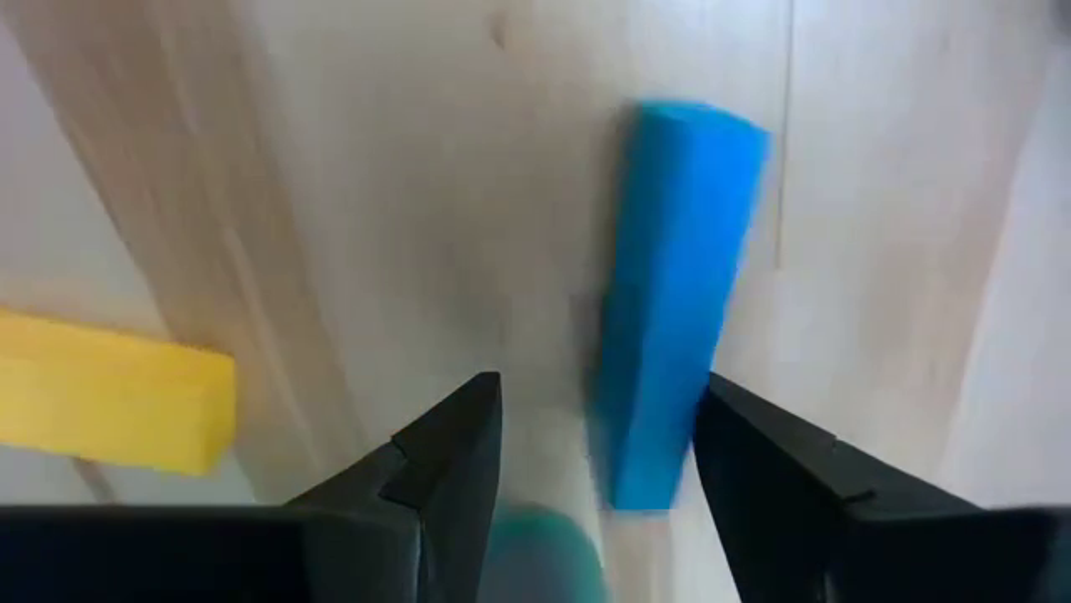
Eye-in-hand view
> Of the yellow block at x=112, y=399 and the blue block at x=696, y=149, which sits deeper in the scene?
The yellow block.
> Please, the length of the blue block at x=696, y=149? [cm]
7.9 centimeters.
